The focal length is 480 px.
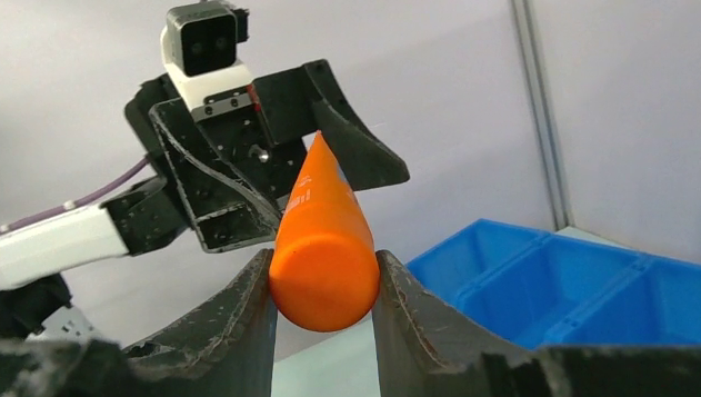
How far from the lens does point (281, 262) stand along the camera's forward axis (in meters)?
0.122

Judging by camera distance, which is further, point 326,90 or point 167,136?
point 326,90

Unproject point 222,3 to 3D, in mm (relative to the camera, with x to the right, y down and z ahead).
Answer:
(-89, -135, 327)

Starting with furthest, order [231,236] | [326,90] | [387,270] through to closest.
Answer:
[326,90] → [231,236] → [387,270]

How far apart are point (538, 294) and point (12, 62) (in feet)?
2.830

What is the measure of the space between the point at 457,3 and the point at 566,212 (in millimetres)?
487

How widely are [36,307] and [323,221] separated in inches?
20.20

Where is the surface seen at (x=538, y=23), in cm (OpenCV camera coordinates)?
(34.6, -32.2, 89.9)

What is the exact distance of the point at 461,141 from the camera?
93.8 cm

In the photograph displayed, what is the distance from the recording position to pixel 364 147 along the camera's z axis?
1.012 feet

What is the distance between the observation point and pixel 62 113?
27.82 inches

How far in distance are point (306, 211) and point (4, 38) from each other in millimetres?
748

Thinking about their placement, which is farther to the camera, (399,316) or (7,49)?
(7,49)

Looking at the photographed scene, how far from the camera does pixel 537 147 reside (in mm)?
995

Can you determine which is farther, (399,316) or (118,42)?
(118,42)

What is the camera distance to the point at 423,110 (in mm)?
900

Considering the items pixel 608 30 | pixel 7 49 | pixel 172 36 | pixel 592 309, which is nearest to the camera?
pixel 172 36

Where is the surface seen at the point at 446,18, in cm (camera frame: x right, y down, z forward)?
(17.2, -32.6, 87.5)

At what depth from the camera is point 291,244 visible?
0.122m

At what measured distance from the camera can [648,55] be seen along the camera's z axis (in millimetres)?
721

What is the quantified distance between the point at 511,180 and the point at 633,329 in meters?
0.425

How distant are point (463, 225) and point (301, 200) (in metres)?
0.857

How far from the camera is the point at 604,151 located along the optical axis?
0.870 m
